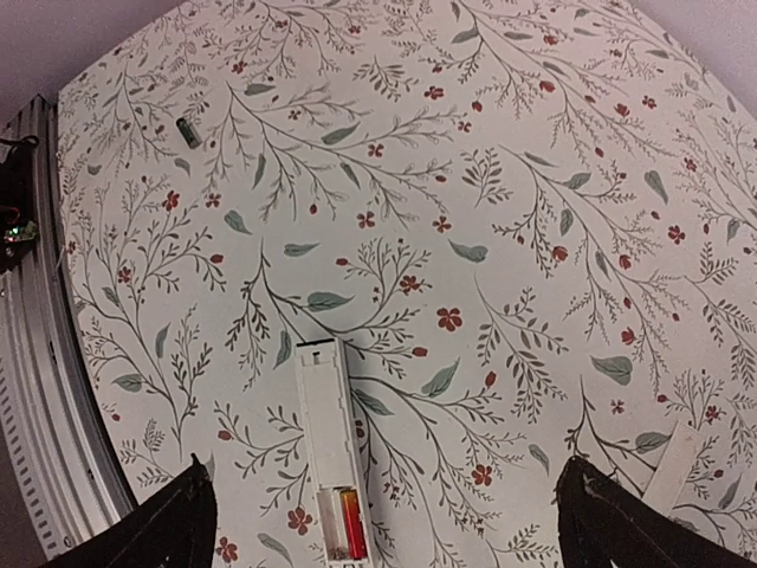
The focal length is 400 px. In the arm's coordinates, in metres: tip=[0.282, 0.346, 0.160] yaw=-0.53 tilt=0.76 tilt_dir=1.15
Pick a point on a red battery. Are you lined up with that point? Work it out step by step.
Red battery: at (350, 508)
Going straight down, the gripper lands at: (411, 440)
Gap right in the picture: about -0.035 m
Gap up in the picture: about -0.040 m
Picture right, in the arm's axes = (cos(yaw), sin(yaw)) = (cos(-0.53), sin(-0.53)) = (0.863, -0.506)
Picture up, in the arm's axes = (-sin(yaw), cos(yaw)) = (0.506, 0.863)
Move = gap right * picture right + gap up * picture up = -0.035 * (0.863, -0.506) + (-0.040) * (0.506, 0.863) = (-0.050, -0.017) m
Goal = tip + move = (0.282, 0.346) + (-0.050, -0.017) = (0.232, 0.329) m
Length of the move = sqrt((-0.050)^2 + (-0.017)^2) = 0.053 m
Lined up (within 0.02 m)? 0.053 >= 0.02, so no
